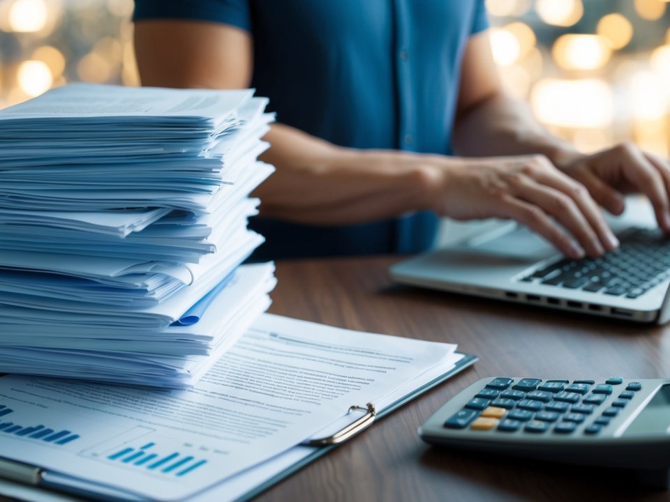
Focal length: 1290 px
Prompt: Which one is closer up, the laptop keyboard or the clipboard clip seen at (348, 427)?
Response: clipboard clip

Prompt: Which one is closer up, point (520, 342) or the calculator?
Response: calculator

Prompt: Which one is closer up, point (132, 397) or point (159, 62)?
Response: point (132, 397)

Prompt: Range to the stack of papers (inches)? Digits only.
Response: 34.2

